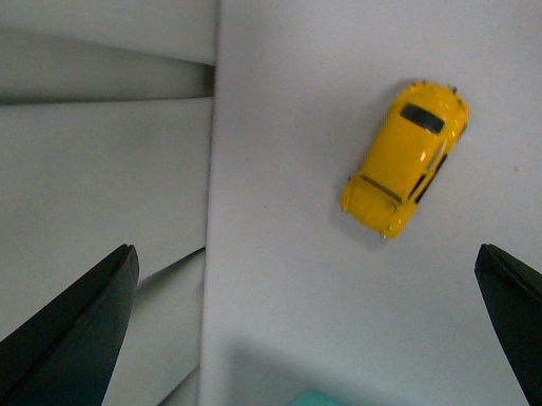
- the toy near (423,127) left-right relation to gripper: right
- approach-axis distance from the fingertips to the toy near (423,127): 14.5 centimeters
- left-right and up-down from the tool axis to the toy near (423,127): right: 8.6 centimeters; down: 3.8 centimeters
